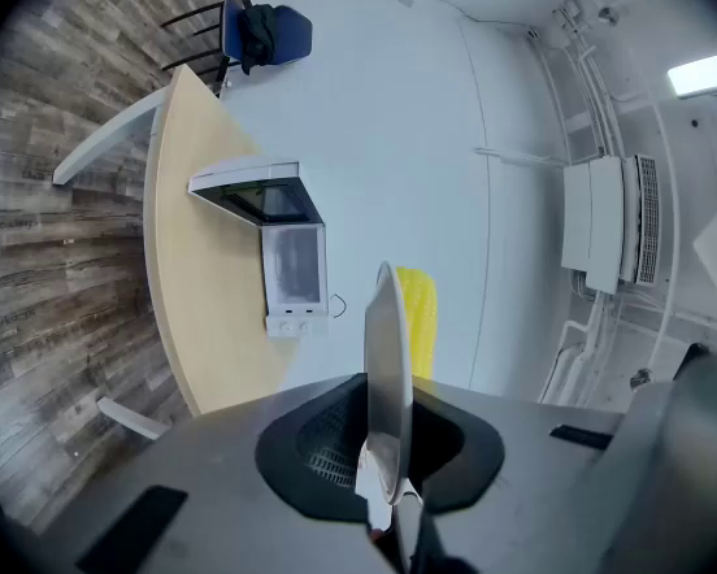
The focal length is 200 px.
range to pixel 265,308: 68.0 centimetres
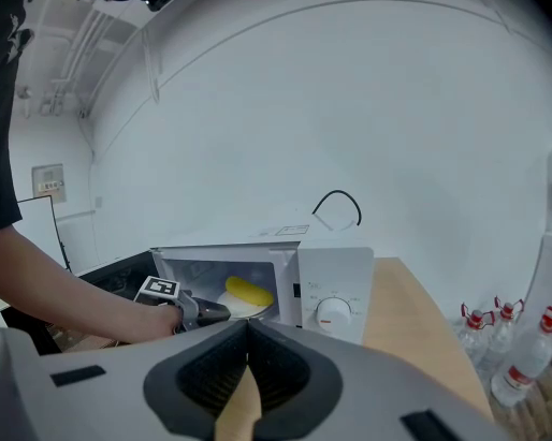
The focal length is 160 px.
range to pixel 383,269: 54.9 centimetres
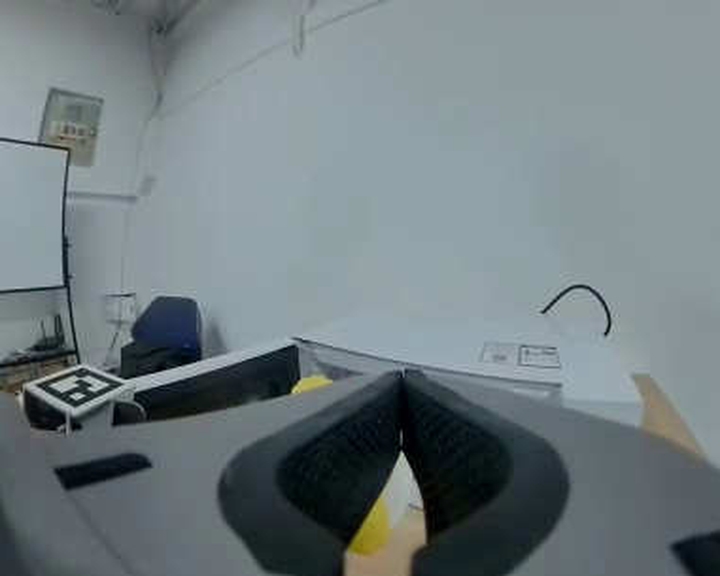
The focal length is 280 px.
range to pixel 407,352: 34.9 centimetres
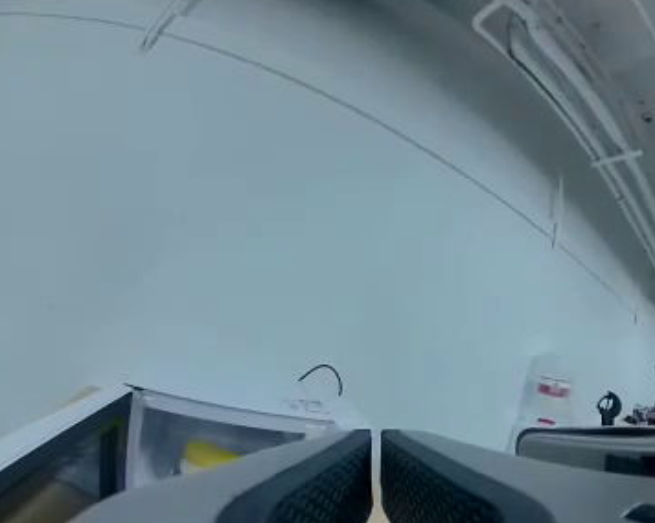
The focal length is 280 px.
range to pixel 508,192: 142.4 centimetres
